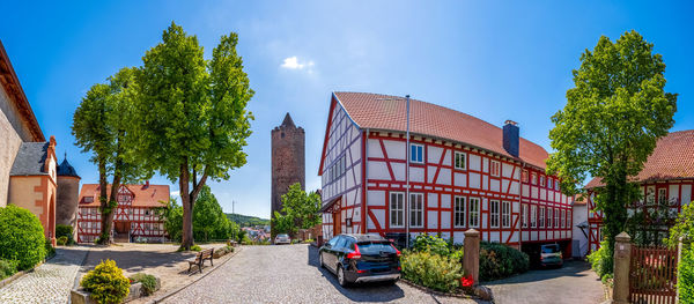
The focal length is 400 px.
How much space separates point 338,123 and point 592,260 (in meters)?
16.0

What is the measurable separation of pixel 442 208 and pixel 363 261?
10850 millimetres

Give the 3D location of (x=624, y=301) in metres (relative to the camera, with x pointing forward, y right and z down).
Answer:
(11.23, 7.85, 4.23)

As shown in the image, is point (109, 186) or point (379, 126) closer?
point (379, 126)

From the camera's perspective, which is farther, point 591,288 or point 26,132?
point 26,132

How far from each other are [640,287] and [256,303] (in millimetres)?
10531

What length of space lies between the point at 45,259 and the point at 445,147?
732 inches

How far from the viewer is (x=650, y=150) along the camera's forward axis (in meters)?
18.7

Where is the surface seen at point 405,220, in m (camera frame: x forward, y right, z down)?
(20.08, 2.96, 3.46)

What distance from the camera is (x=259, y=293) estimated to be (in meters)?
11.3

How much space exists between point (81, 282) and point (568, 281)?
776 inches

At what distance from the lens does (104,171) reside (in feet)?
92.0

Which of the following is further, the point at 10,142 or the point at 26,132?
the point at 26,132

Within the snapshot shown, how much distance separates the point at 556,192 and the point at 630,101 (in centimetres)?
1814

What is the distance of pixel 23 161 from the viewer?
18.1 meters

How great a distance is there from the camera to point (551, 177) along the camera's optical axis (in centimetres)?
3334

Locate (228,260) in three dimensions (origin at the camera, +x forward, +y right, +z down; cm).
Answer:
(1839, -550, 504)

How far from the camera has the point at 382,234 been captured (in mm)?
19250

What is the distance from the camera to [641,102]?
59.0 ft

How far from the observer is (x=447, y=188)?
858 inches

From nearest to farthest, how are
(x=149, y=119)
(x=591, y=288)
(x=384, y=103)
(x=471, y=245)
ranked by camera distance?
(x=471, y=245) < (x=591, y=288) < (x=149, y=119) < (x=384, y=103)

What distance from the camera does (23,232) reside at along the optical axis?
465 inches

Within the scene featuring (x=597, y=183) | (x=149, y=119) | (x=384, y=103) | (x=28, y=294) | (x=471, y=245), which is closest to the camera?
(x=28, y=294)
